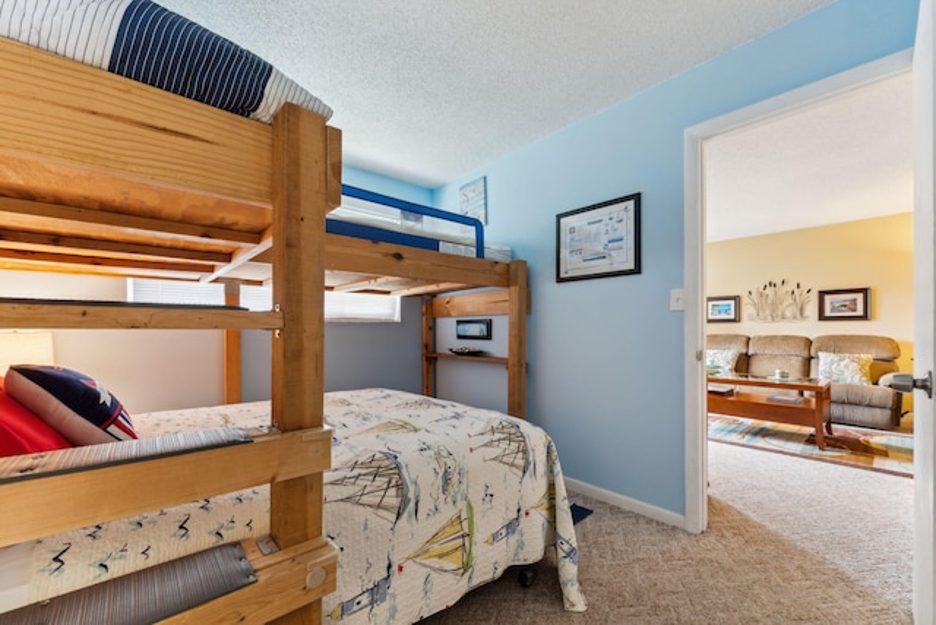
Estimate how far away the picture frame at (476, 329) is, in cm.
334.6
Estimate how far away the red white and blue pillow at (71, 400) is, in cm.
96.2
